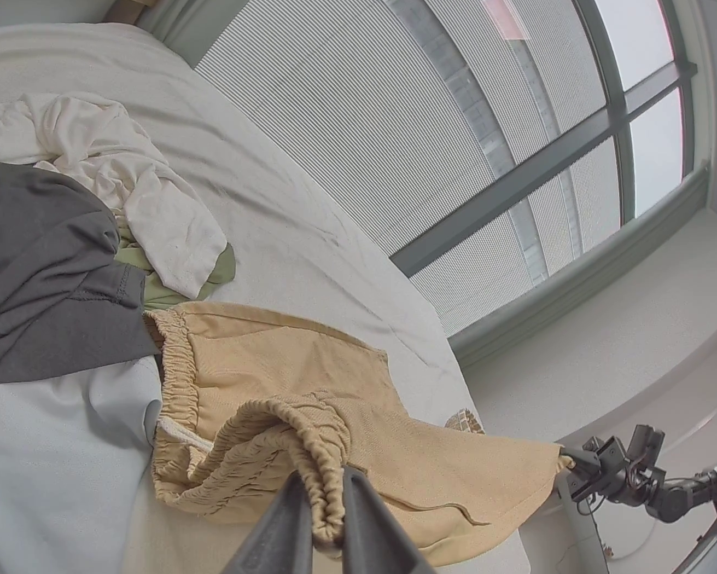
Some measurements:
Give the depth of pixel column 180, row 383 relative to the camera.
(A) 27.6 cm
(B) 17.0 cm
(B) 17.0 cm
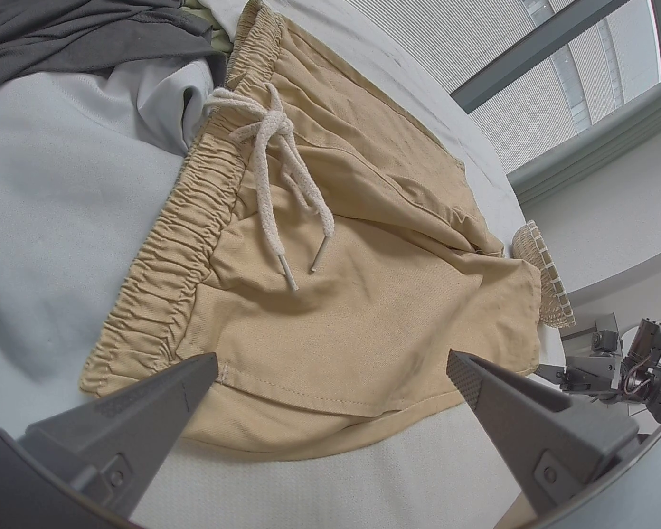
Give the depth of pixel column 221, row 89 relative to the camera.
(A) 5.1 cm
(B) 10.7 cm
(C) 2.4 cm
(B) 10.7 cm
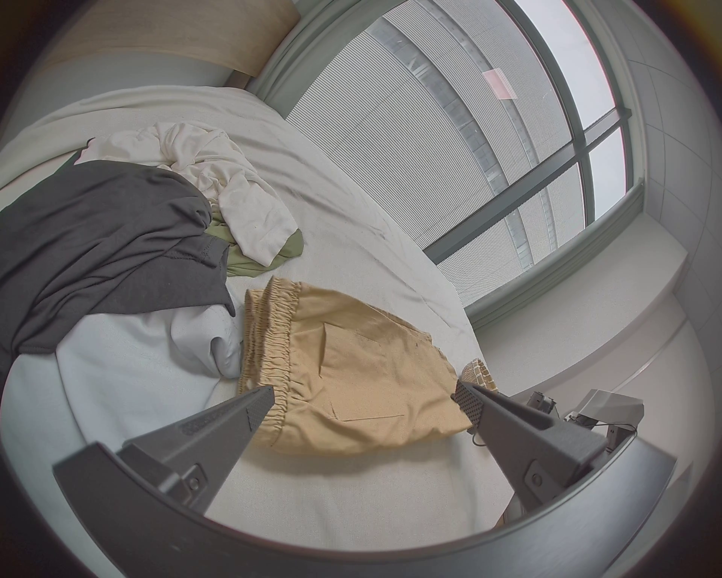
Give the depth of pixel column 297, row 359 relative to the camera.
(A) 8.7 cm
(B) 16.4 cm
(B) 16.4 cm
